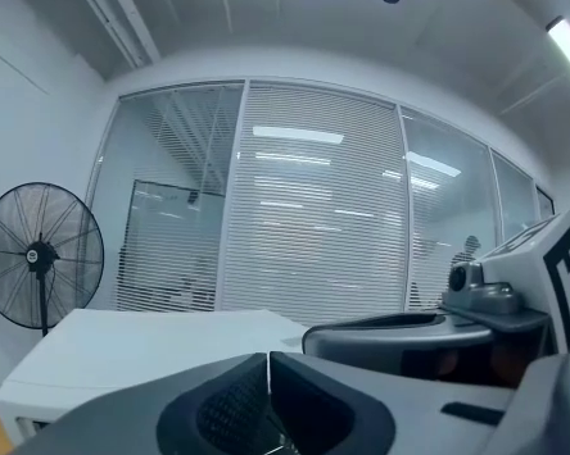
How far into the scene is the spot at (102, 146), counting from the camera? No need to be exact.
105 centimeters
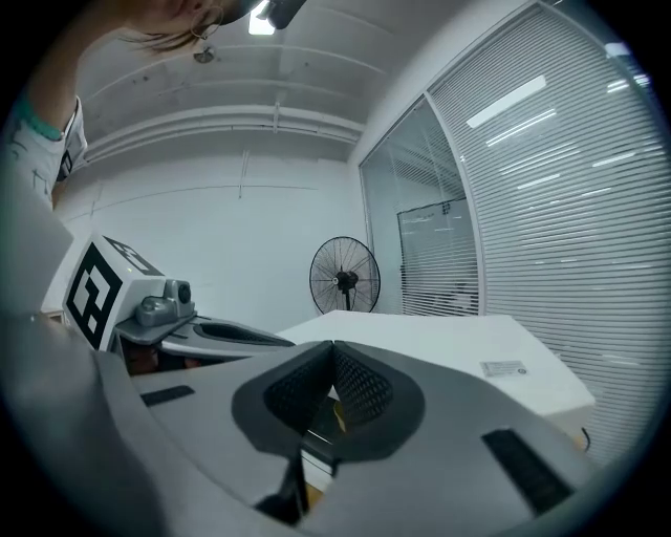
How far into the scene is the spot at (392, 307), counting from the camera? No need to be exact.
141 centimeters
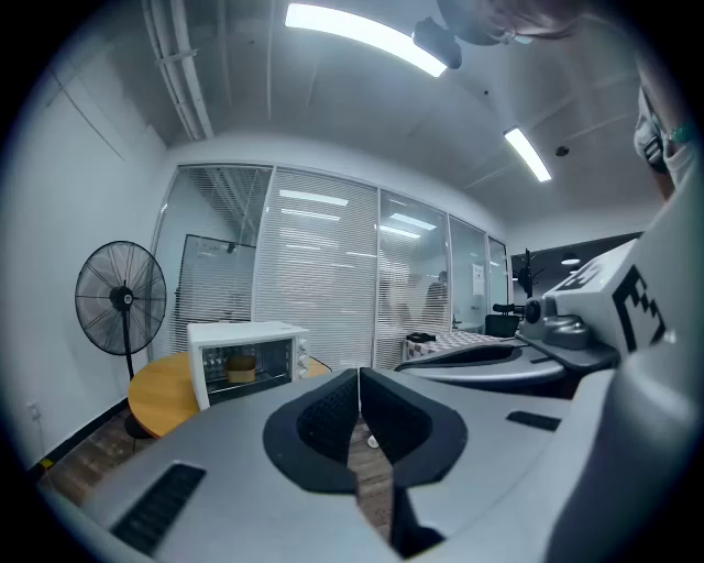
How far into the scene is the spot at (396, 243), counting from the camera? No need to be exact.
172 centimeters
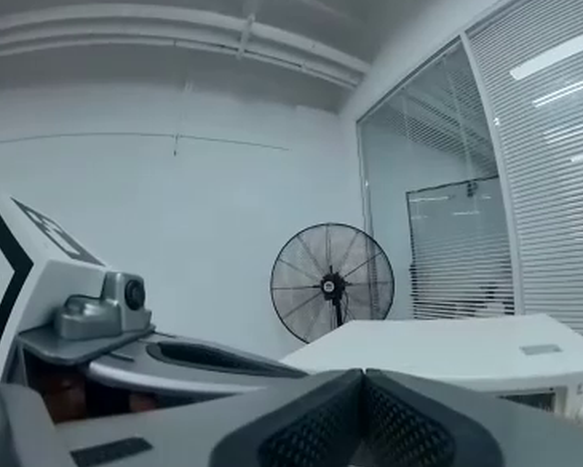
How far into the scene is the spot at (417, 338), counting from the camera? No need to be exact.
32 centimeters
